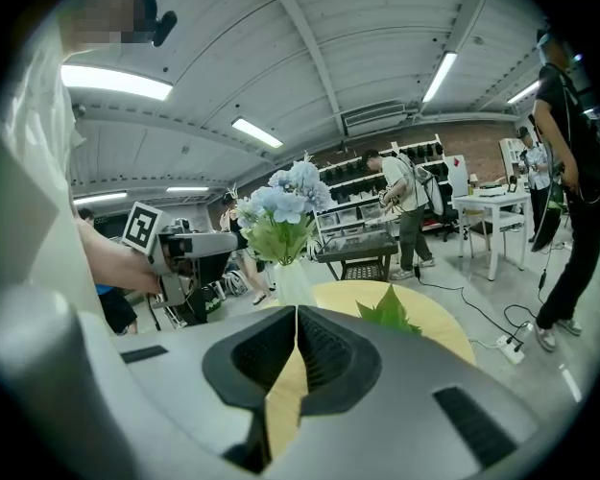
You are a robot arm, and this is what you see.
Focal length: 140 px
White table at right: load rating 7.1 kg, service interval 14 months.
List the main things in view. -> There are blue flowers in a vase, a yellow round table, green leaves, a gripper, several people, a white table, shelves, cables and ceiling lights.
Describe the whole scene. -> A gripper faces a round yellow table holding pale blue flowers in a light-colored vase, in a large room with a white ceiling and long bright lights. Several people stand around the room, near shelves, a white table and cables on the floor. At the left, an arm is beside a device bearing a black and white square marker.
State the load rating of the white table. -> 7.1 kg
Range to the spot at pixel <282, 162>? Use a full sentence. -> The camera is separated from the spot at pixel <282, 162> by 377 centimeters.
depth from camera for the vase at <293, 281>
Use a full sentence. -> The vase at <293, 281> has a depth from the camera of 25 centimeters.
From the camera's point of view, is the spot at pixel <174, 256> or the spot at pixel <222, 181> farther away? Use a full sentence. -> Of the spot at pixel <222, 181> and the spot at pixel <174, 256>, the more remote from the camera is the spot at pixel <222, 181>.
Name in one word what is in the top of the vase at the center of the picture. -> Flowers
